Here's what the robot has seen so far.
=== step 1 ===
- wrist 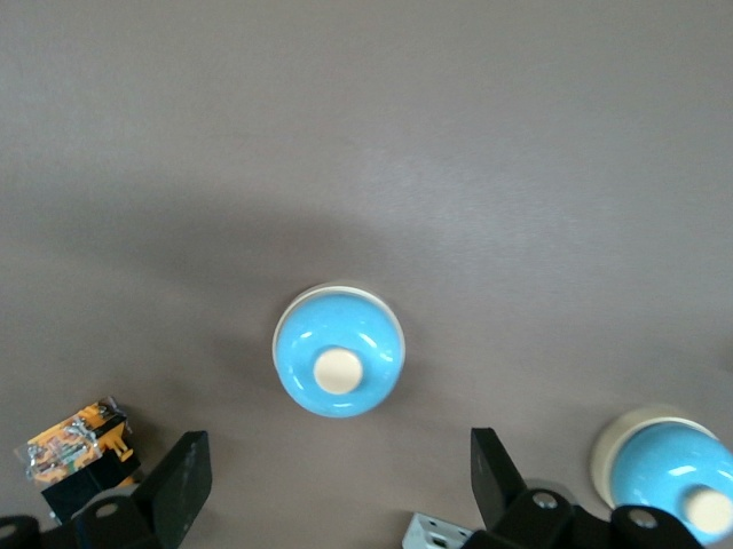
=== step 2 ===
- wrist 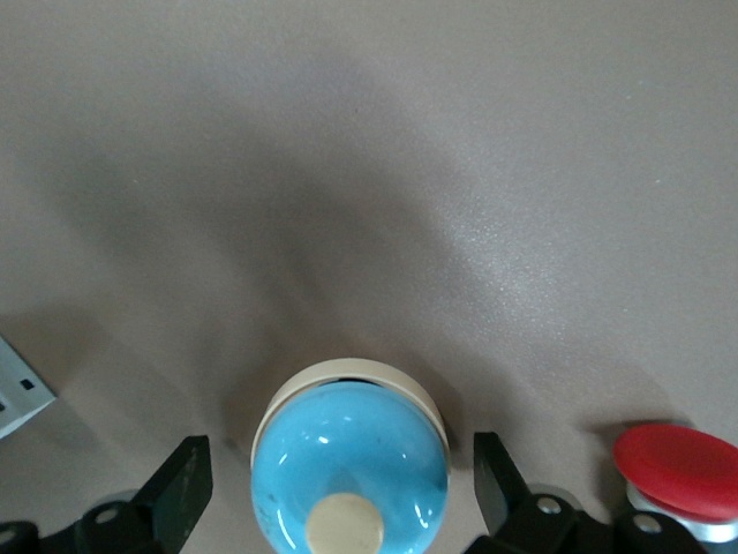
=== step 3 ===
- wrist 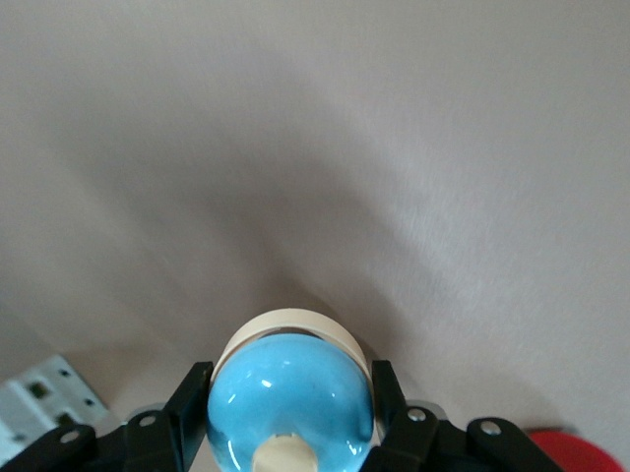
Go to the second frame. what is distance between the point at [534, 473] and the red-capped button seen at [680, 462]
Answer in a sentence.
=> The distance of the point at [534, 473] from the red-capped button seen at [680, 462] is about 4.4 cm.
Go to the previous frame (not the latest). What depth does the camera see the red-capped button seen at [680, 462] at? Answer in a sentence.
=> In camera coordinates, the red-capped button seen at [680, 462] has a depth of 12.8 cm.
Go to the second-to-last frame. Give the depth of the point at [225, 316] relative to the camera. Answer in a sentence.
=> The point at [225, 316] lies at roughly 14.4 cm from the camera.
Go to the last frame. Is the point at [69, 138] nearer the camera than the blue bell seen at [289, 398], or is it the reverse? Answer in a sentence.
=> Between the point at [69, 138] and the blue bell seen at [289, 398], the one that comes first in depth is the blue bell seen at [289, 398].
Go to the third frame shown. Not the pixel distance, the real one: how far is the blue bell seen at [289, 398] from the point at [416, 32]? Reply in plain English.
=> Straight-line distance, the blue bell seen at [289, 398] to the point at [416, 32]: 14.5 cm.
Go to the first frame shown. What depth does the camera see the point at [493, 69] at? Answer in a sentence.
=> Along the camera's viewing axis, the point at [493, 69] is 21.1 cm out.
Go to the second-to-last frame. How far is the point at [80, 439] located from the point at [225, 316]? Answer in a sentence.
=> A string stretched from the point at [80, 439] to the point at [225, 316] would measure 6.8 cm.
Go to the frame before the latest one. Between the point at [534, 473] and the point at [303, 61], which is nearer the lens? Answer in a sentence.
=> Looking at the point at [303, 61] and the point at [534, 473], the camera sits closer to the point at [303, 61].
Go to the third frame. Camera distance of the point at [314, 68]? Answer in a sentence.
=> The distance between the camera and the point at [314, 68] comes out to 15.6 cm.
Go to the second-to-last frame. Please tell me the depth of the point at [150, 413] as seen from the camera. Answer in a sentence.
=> Along the camera's viewing axis, the point at [150, 413] is 15.0 cm out.
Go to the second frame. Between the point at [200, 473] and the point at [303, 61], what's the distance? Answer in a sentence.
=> The distance of the point at [200, 473] from the point at [303, 61] is about 13.0 cm.
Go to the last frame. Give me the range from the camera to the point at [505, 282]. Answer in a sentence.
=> The picture puts the point at [505, 282] at a depth of 16.2 cm.
